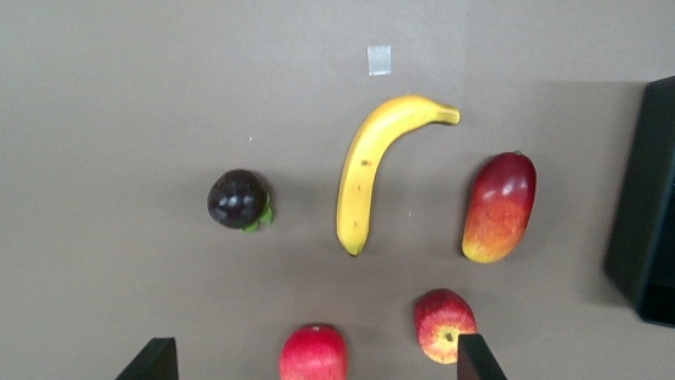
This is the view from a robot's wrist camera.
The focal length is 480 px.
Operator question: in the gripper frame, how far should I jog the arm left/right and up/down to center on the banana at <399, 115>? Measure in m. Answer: right: 0.059 m and up: 0.086 m
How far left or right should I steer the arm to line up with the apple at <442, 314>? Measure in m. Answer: right: 0.103 m
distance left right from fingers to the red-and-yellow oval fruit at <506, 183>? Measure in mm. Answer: right: 162 mm
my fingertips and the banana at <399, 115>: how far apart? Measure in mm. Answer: 339 mm
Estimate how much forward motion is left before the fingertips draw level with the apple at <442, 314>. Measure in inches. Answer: 12.0 in
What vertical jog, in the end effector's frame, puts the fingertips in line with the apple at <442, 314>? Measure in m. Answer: down: 0.113 m
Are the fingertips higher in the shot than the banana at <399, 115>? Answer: no
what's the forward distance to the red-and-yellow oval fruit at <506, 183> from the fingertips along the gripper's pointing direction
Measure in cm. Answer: 30.3 cm
